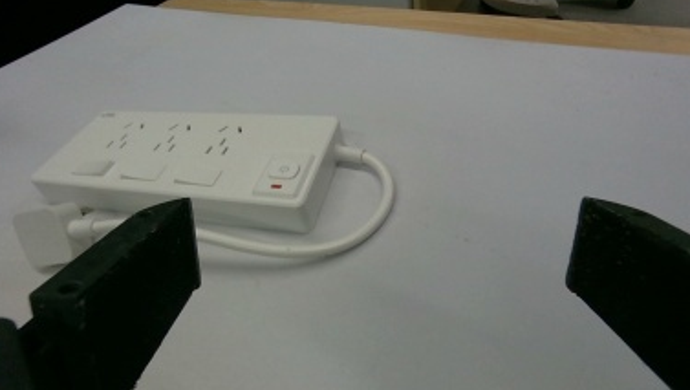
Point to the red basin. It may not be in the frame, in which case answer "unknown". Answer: unknown
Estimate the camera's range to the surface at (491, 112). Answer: 295 mm
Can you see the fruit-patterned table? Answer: Nope
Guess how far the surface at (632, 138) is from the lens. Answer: 255 mm
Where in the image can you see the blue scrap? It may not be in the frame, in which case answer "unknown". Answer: unknown
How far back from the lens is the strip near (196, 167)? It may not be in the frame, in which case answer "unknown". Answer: 262 mm
